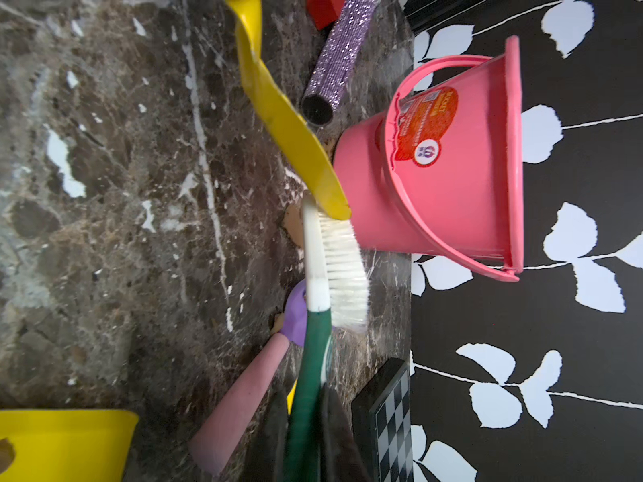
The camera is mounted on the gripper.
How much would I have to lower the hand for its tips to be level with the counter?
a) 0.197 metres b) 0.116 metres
b)
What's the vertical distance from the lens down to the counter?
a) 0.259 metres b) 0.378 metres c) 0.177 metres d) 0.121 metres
c)
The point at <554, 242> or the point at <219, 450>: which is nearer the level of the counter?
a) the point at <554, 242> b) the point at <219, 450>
b)
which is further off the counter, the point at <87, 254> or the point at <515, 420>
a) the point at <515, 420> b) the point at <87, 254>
a)
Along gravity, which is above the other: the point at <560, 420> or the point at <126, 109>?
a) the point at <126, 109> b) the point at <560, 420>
b)
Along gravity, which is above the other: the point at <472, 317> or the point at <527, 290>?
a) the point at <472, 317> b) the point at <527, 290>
b)
